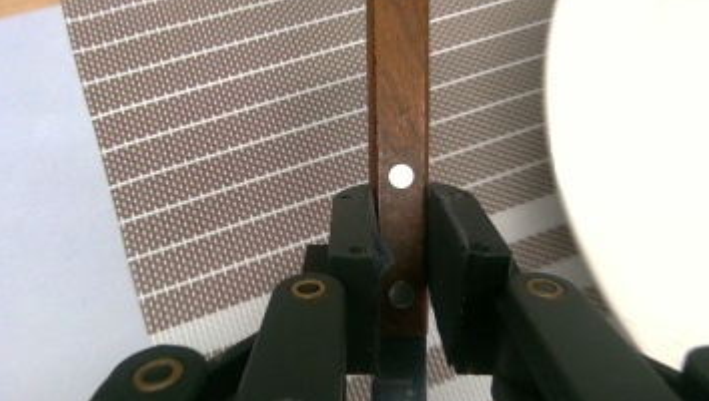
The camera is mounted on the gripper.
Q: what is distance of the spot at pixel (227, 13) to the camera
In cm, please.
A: About 16.3 cm
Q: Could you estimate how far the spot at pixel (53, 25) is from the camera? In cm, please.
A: About 15.9 cm
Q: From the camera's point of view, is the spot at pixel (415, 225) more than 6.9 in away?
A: No
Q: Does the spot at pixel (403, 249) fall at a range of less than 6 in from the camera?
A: Yes
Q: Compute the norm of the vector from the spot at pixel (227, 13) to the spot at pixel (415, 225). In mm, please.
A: About 118 mm
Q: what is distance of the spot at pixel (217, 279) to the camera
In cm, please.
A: About 14.2 cm
